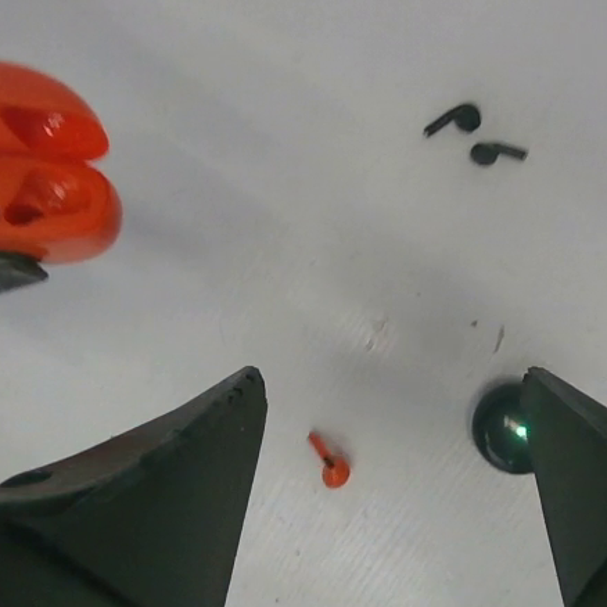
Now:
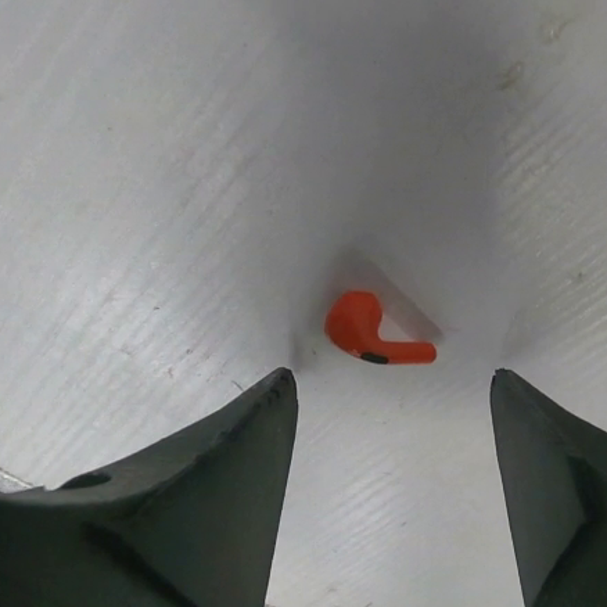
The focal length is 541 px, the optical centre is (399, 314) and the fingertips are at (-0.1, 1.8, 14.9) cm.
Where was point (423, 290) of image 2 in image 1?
[346, 439]
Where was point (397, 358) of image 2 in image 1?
[335, 471]
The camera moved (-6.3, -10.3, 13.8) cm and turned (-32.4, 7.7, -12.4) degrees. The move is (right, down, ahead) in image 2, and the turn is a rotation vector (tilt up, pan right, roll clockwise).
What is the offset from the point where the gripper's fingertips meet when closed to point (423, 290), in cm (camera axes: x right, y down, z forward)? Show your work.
Same point in image 1: (346, 439)
Lens distortion: small
With the camera's turn undone = (346, 439) rotated by (32.4, -7.7, 12.4) degrees = (274, 100)
Disparity in y = 100 - 290 = -190 px
Pixels from centre = 100 - 314 = -214 px
Depth = (focal length × move down - pixels from centre × move ahead) / disparity = (541 × (-10.3) - (-214) × 13.8) / (-190) = (-5572.3 - (-2953.2)) / (-190) = -2619.1 / (-190) = 13.8 cm
Right of the camera = (x - centre x) × depth / focal length = (423 - 399) × 13.8 / 541 = 0.6 cm
Down from the camera = (y - centre y) × depth / focal length = (290 - 314) × 13.8 / 541 = -0.6 cm
Offset = (right, down, depth) - fingertips = (0.6, -0.6, 13.8) - (-0.1, 1.8, 14.9) = (0.7, -2.4, -1.1) cm
Would the fingertips close on that exact spot? no
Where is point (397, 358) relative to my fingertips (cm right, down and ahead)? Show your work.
Same point in image 1: (335, 471)
Lens distortion: small
With the camera's turn undone = (335, 471) rotated by (32.4, -7.7, 12.4) degrees = (258, 132)
Disparity in y = 132 - 358 = -226 px
Pixels from centre = 132 - 314 = -182 px
Depth = (focal length × move down - pixels from centre × move ahead) / disparity = (541 × (-10.3) - (-182) × 13.8) / (-226) = (-5572.3 - (-2511.6)) / (-226) = -3060.7 / (-226) = 13.5 cm
Right of the camera = (x - centre x) × depth / focal length = (397 - 399) × 13.5 / 541 = 0.0 cm
Down from the camera = (y - centre y) × depth / focal length = (358 - 314) × 13.5 / 541 = 1.1 cm
Offset = (right, down, depth) - fingertips = (0.0, 1.1, 13.5) - (-0.1, 1.8, 14.9) = (0.1, -0.7, -1.4) cm
Would the fingertips close on that exact spot? maybe
